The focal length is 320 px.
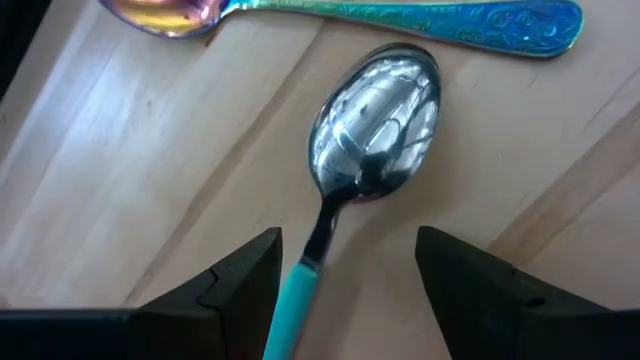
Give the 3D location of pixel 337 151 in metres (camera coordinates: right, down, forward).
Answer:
(0.005, -0.010, 0.105)

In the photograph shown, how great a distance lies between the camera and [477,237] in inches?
4.03

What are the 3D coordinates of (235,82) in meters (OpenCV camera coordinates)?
(-0.035, -0.041, 0.130)

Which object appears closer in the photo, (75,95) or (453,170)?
(453,170)

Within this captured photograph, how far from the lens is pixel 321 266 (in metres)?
0.116

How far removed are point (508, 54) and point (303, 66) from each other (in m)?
0.068

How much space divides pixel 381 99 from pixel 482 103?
31 millimetres

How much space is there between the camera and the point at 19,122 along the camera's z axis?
0.577 ft

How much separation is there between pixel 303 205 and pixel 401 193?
0.119ft

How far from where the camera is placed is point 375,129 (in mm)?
103

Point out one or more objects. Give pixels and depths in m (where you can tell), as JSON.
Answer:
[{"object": "rainbow spoon", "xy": [350, 12]}, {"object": "teal-handled spoon", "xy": [372, 115], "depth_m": 0.104}]

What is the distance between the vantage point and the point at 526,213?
0.321 feet

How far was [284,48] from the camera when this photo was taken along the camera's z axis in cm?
12.3

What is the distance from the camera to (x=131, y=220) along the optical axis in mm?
151

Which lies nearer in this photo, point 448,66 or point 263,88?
point 448,66

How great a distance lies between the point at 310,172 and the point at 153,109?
0.081 m

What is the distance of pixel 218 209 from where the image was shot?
134mm
